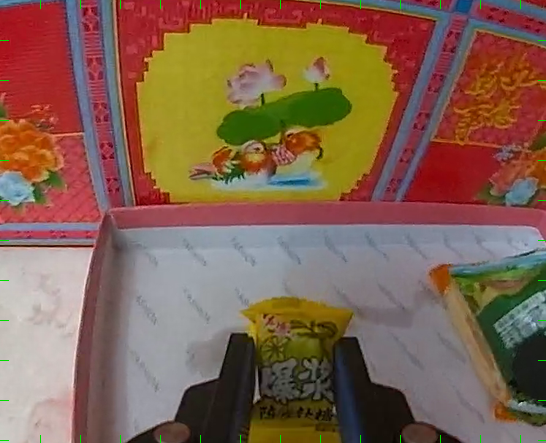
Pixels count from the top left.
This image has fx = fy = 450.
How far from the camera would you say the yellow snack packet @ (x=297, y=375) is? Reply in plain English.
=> The depth is 114mm.
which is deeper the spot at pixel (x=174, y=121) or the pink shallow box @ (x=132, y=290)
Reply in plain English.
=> It's the pink shallow box @ (x=132, y=290).
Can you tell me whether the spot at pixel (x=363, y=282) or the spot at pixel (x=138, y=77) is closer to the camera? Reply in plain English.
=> It's the spot at pixel (x=138, y=77).
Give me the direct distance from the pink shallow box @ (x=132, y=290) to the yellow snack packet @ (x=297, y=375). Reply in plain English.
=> About 136mm apart.
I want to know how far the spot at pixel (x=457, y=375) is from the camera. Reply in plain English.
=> The camera is 212mm from the spot at pixel (x=457, y=375).
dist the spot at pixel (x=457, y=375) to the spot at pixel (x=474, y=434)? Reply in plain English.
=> It comes to 34mm.
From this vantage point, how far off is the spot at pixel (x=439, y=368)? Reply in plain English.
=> About 214mm.
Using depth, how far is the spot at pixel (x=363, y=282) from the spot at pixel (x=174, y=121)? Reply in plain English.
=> Around 134mm, point to point.
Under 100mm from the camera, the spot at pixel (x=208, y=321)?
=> No
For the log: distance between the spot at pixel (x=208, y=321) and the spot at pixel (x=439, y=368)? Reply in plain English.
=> About 123mm.
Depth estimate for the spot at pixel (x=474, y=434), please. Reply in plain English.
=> Around 191mm.
